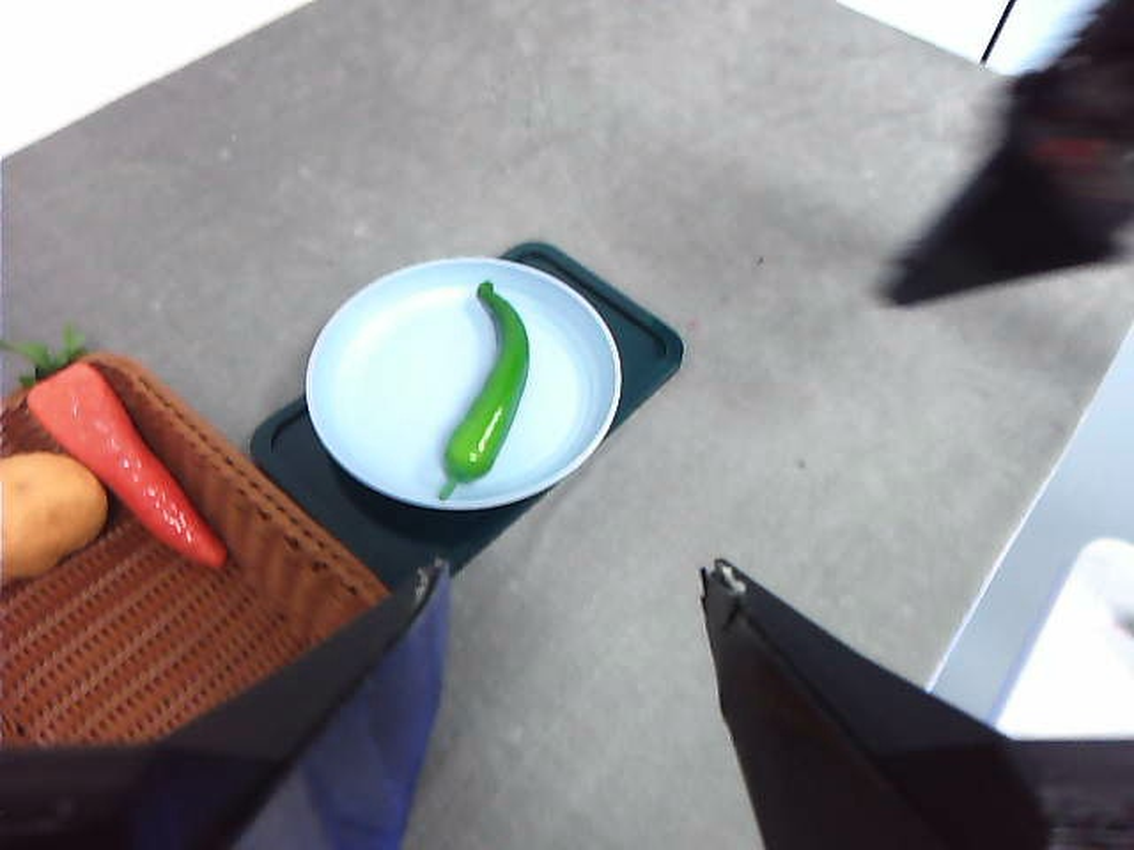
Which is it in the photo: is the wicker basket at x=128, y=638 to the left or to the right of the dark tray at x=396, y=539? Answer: left
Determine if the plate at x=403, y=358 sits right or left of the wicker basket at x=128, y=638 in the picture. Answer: right
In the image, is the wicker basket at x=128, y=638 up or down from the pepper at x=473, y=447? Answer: down
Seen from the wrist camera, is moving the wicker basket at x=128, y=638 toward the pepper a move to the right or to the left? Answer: right
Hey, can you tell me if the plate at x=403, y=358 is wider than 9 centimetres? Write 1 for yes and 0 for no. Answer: 1
